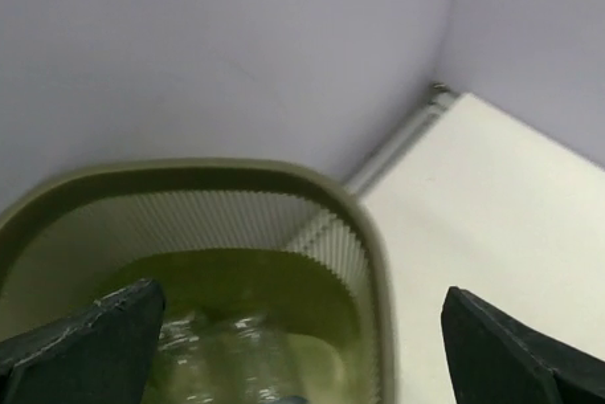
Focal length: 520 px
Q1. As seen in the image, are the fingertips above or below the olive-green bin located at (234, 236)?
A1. below

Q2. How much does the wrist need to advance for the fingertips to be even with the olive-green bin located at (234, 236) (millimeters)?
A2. 174 mm

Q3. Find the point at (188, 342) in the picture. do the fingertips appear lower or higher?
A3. higher

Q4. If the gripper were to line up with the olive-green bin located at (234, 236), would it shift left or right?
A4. left

